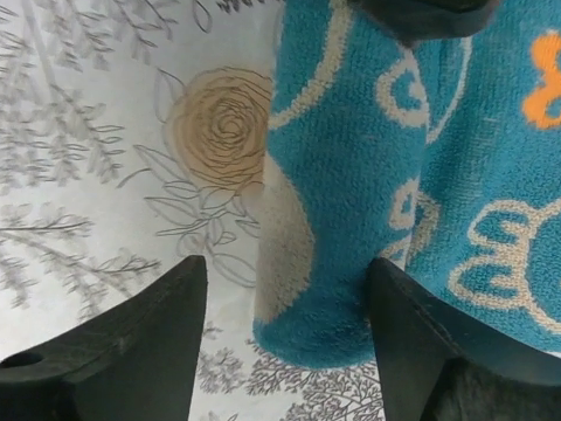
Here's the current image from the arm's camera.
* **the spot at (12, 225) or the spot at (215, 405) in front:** The spot at (12, 225).
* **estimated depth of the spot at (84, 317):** 17.4 cm.
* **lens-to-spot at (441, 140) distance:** 16.0 cm.
